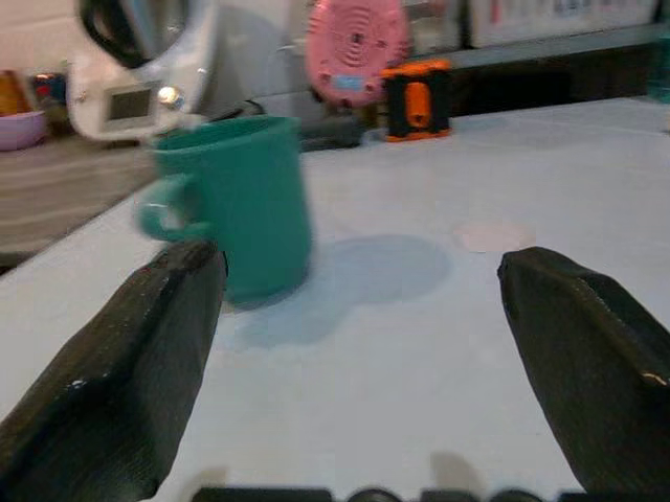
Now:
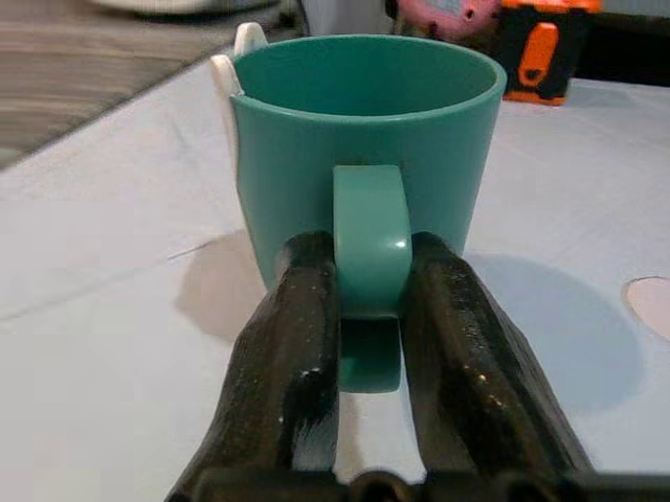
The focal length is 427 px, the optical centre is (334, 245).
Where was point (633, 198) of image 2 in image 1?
[486, 184]
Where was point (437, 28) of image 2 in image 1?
[349, 102]
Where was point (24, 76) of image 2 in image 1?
[51, 198]
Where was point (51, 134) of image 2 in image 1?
[73, 227]
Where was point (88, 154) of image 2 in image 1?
[99, 233]
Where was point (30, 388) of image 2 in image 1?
hidden
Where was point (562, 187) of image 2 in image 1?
[435, 188]
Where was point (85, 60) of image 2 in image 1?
[93, 179]
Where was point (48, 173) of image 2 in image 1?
[73, 248]
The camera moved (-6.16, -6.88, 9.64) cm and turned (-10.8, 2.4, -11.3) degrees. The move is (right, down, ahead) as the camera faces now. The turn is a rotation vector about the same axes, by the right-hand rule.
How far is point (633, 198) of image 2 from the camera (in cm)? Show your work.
Match in image 1: (486, 184)
Lens distortion: small
Corrected for the turn = (486, 184) rotated by (10.8, -2.4, 11.3) degrees = (489, 131)
Parallax in x = 489 - 633 = -144 px
Pixels from centre = 489 - 334 = 155 px
Depth = (focal length · move right - pixels from centre · move ahead) / parallax = (427 · (-6.16) - 155 · 9.64) / (-144) = (-2630.32 - 1494.2) / (-144) = -4124.52 / (-144) = 28.6 cm
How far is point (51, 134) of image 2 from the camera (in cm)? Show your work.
Match in image 1: (73, 227)
Lens distortion: small
Corrected for the turn = (73, 227) rotated by (10.8, -2.4, 11.3) degrees = (55, 87)
Parallax in y = 87 - 134 = -47 px
Pixels from centre = 87 - 245 = -158 px
Depth = (focal length · move down - pixels from centre · move ahead) / parallax = (427 · (-6.88) - (-158) · 9.64) / (-47) = (-2937.76 - (-1523.12)) / (-47) = -1414.64 / (-47) = 30.1 cm
